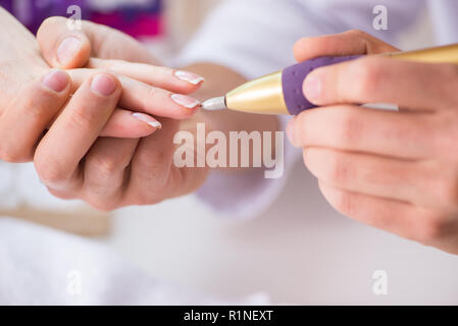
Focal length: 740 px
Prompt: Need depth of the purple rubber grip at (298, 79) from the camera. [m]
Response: roughly 0.311 meters

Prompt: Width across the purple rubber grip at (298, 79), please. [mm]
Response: roughly 20 millimeters

